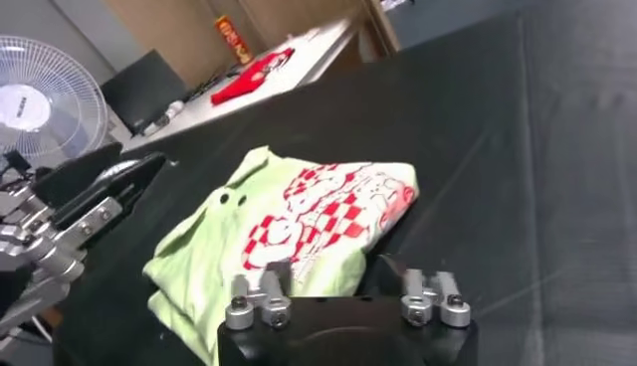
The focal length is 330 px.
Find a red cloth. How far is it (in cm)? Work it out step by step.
Location: (251, 79)
Edge pixels: (218, 103), (291, 48)
Apparent span = √((291 - 218)² + (103 - 48)²) = 91 px
Physical span ≈ 28.9 cm
Distance from the camera = focal length · physical span / apparent span = 330 · 28.9 / 91 = 104.8 cm
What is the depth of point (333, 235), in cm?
24.2
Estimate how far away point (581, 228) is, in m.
0.190
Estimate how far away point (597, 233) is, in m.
0.183
